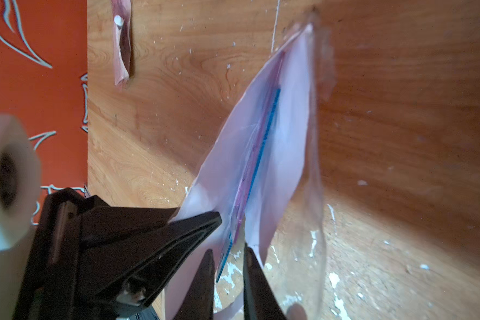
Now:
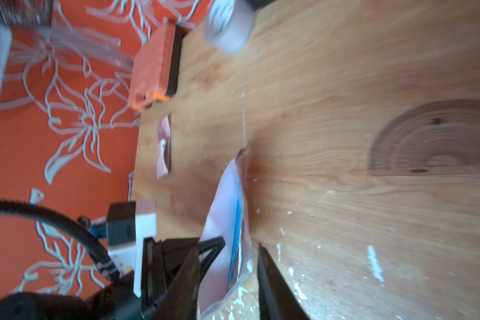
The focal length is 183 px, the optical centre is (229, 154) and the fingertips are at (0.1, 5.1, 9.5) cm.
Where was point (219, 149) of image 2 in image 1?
[219, 34]
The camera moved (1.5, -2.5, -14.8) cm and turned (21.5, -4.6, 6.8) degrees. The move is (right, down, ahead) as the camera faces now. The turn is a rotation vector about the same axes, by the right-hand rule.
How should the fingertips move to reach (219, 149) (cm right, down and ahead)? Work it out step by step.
Match in image 1: (219, 34)
Lens distortion: small, but non-square pixels can throw off triangulation
Depth ≈ 35.4 cm
Right of the camera = (x - centre x) * depth / focal length = (219 - 229) * 35.4 / 183 = -1.9 cm
Down from the camera = (y - centre y) * depth / focal length = (149 - 154) * 35.4 / 183 = -1.0 cm
From the fingertips = (right, down, depth) - fingertips = (-1.9, -1.0, 35.4) - (0.1, 5.1, 9.5) = (-2.0, -6.1, 25.9) cm
Between the fingers? no
